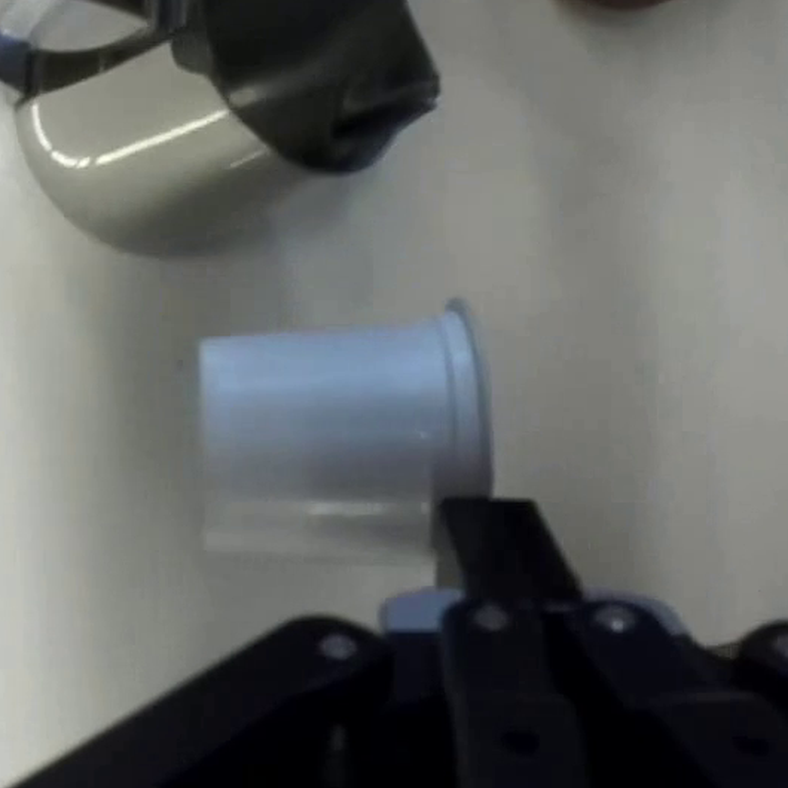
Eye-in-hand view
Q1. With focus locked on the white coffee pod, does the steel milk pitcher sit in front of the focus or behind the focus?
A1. Behind the focus

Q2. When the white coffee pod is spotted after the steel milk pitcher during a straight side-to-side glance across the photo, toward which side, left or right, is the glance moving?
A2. Right

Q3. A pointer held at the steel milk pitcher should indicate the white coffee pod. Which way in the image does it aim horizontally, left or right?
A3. Right

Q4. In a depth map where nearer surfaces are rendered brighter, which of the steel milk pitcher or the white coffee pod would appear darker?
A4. The steel milk pitcher

